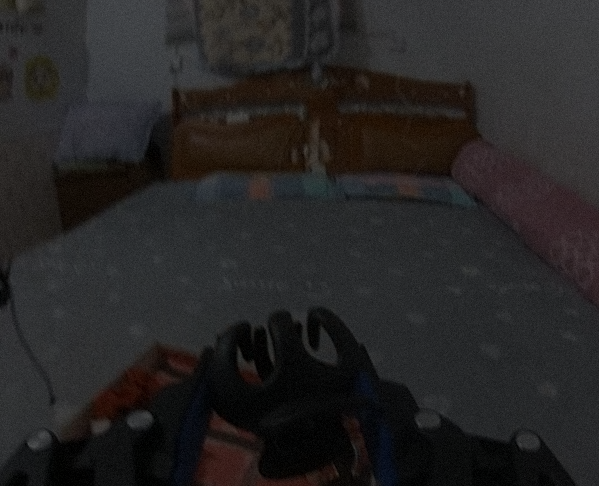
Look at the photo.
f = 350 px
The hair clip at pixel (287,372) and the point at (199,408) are 27 mm apart.
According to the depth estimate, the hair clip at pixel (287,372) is 94 mm from the camera.
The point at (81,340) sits 499 mm from the camera.
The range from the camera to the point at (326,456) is 100 mm.
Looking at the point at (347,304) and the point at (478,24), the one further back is the point at (478,24).
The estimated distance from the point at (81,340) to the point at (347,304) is 489 mm.
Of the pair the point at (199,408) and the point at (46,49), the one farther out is the point at (46,49).
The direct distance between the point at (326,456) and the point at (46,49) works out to 2451 mm.
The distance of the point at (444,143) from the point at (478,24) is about 787 mm.
